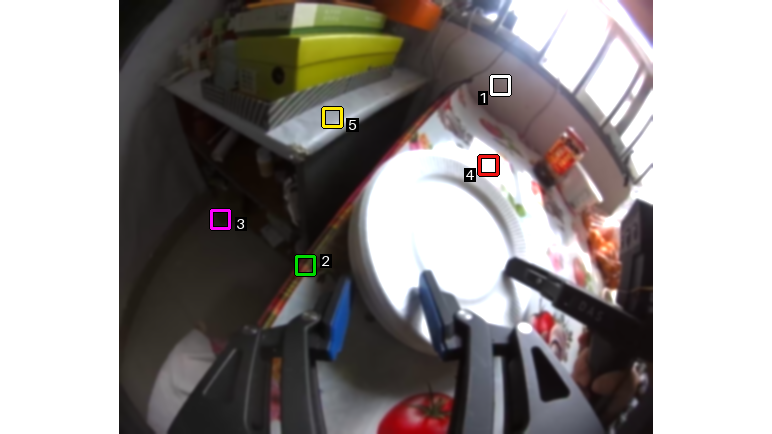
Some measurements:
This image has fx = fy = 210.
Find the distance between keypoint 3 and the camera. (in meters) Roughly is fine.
roughly 0.70m
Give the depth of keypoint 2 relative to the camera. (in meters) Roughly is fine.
roughly 0.12m
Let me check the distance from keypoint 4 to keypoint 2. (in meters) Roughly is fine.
roughly 0.28m
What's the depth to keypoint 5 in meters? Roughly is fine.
roughly 0.23m
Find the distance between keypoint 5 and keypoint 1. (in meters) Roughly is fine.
roughly 0.47m
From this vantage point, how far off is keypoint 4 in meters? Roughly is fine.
roughly 0.28m
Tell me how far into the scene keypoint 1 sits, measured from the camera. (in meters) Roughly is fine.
roughly 0.39m
